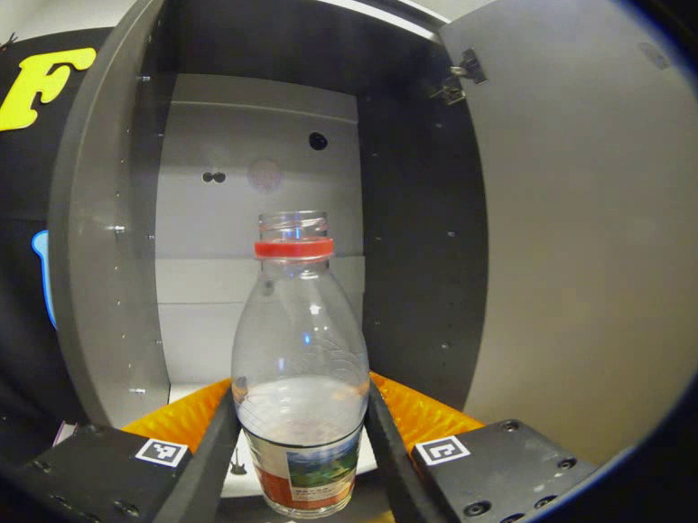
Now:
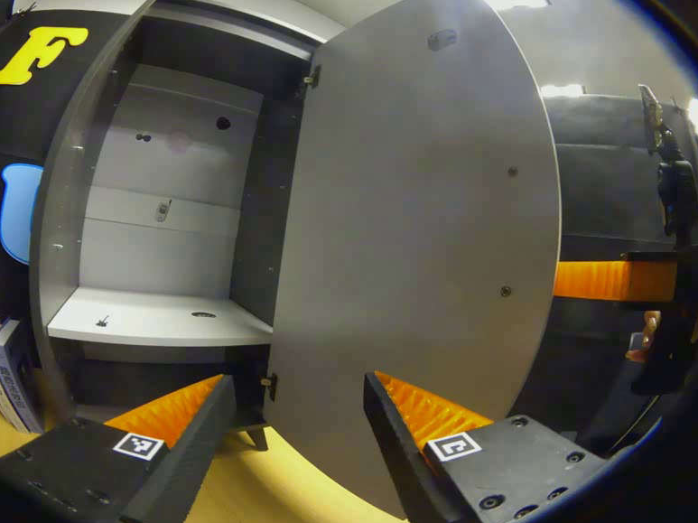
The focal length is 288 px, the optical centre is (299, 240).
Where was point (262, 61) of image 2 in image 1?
[361, 50]
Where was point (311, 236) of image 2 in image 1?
[537, 317]
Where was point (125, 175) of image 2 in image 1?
[205, 234]
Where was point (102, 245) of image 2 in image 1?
[190, 331]
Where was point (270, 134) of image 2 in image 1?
[395, 150]
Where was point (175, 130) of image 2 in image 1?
[256, 160]
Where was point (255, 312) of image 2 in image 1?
hidden
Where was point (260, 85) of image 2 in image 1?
[351, 83]
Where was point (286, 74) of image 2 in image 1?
[394, 66]
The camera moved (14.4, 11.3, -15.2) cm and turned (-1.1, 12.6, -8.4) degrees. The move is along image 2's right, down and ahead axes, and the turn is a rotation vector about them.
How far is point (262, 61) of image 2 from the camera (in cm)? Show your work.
In image 1: (361, 50)
Lens distortion: too large to triangulate
Estimated depth ≈ 50.6 cm
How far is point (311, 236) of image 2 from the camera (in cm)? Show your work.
In image 1: (537, 317)
Lens distortion: too large to triangulate
Estimated depth ≈ 39.1 cm
